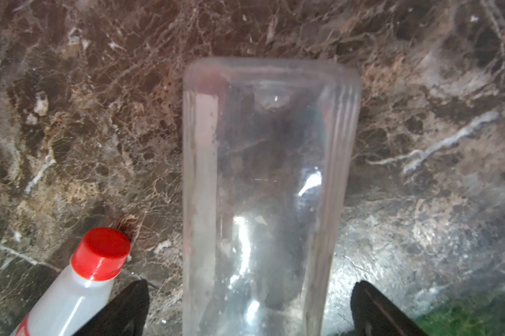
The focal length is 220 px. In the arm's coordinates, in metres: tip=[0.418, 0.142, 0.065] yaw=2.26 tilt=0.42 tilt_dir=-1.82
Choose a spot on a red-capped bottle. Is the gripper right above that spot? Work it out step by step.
Red-capped bottle: at (71, 297)
Spot straight below the gripper: (264, 244)
Error right in the picture ≈ -0.115 m
Error up in the picture ≈ -0.030 m
Picture right, in the arm's axes = (cos(yaw), sin(yaw)) = (cos(2.26), sin(2.26)) = (-0.636, 0.772)
Picture up, in the arm's axes = (-sin(yaw), cos(yaw)) = (-0.772, -0.636)
Move = error right · picture right + error up · picture up = -0.115 · (-0.636, 0.772) + (-0.030) · (-0.772, -0.636) = (0.096, -0.070) m
Target = tip + move = (0.418, 0.142) + (0.096, -0.070) = (0.514, 0.072) m
Distance to move = √(0.096² + (-0.070)²) = 0.119 m
Lined up (within 0.02 m)? 0.119 ≥ 0.02, so no
